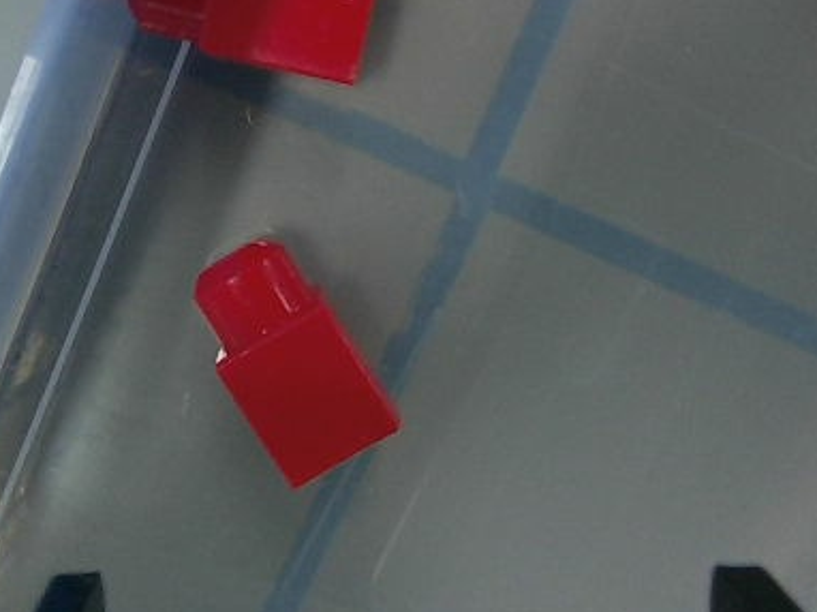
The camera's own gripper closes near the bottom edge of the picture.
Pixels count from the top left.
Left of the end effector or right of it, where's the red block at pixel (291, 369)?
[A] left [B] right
A
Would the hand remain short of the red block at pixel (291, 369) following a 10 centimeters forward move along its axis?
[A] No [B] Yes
A
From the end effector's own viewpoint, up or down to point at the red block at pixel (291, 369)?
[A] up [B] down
A
